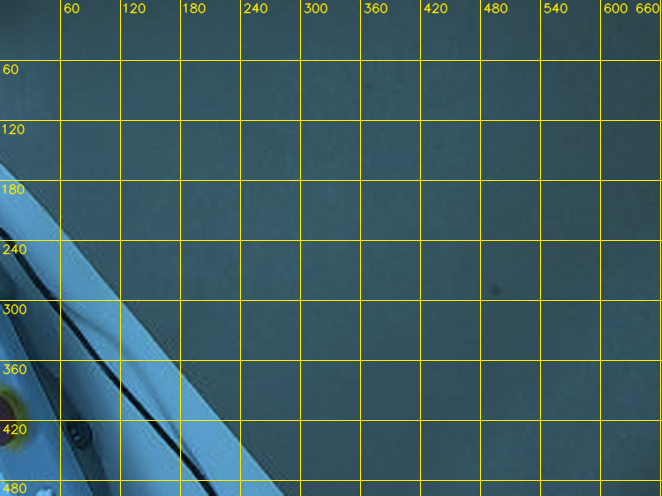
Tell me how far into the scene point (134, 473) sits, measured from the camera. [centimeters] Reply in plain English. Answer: It's 59.1 centimeters away.
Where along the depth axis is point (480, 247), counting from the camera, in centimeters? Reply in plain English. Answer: 31.1 centimeters from the camera.
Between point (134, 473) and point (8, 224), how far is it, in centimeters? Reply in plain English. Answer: It's about 15.1 centimeters.
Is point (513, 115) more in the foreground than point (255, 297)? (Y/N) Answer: Y
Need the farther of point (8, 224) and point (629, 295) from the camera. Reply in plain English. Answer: The farther one is point (8, 224).
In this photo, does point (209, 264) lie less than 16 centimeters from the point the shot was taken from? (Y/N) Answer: N
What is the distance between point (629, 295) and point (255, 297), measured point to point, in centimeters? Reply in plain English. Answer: That's roughly 13.2 centimeters.
